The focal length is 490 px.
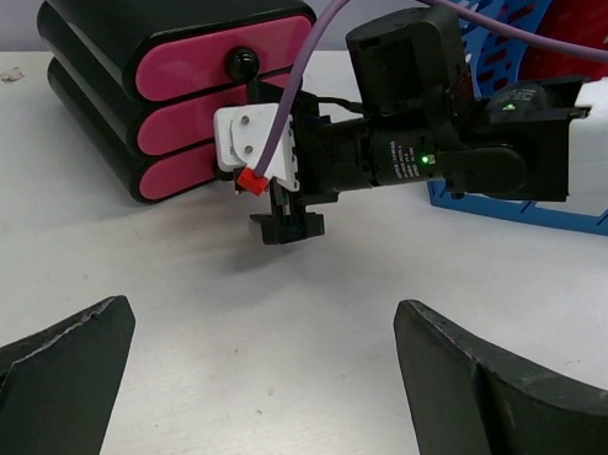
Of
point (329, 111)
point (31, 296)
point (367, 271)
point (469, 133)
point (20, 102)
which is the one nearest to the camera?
point (469, 133)

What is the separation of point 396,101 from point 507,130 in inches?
2.81

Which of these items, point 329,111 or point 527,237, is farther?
point 329,111

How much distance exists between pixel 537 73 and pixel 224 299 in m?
0.436

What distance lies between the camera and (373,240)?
52.4 centimetres

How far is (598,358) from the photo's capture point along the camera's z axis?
19.32 inches

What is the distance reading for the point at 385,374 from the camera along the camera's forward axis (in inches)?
16.65

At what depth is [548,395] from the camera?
0.074 metres

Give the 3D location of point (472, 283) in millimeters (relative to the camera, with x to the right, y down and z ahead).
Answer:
(177, 60, 516)

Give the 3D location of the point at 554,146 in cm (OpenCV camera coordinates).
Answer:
(14.7, -4.7, 29.3)

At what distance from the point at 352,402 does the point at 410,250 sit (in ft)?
0.629

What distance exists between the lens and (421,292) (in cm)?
49.3

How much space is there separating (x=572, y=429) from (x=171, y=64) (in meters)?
0.372

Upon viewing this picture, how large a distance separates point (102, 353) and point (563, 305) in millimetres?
524

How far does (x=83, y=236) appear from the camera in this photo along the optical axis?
0.440 metres

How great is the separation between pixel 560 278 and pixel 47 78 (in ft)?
1.995

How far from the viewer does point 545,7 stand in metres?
0.518

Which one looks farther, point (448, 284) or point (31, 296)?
point (448, 284)

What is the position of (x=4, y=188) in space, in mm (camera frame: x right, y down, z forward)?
(-290, -38, 453)

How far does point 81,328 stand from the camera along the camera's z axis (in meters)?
0.111

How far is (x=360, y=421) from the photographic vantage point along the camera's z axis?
1.276 feet

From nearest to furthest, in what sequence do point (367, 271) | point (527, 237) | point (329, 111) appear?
point (367, 271)
point (527, 237)
point (329, 111)

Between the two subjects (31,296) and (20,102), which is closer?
(31,296)
